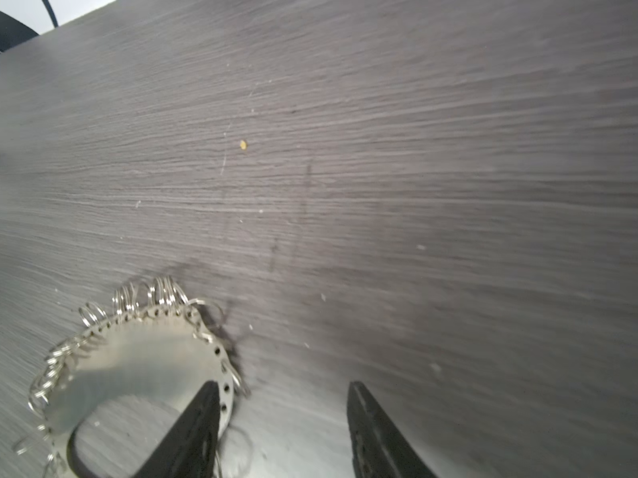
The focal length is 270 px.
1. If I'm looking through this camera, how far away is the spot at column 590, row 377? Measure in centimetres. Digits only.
10.4
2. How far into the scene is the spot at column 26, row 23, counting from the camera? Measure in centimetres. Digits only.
34.6
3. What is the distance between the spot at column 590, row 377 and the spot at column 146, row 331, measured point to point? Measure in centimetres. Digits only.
21.7
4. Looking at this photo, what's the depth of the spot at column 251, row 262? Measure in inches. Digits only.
6.0
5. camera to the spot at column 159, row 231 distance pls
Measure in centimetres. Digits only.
17.9
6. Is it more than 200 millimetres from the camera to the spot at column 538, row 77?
No
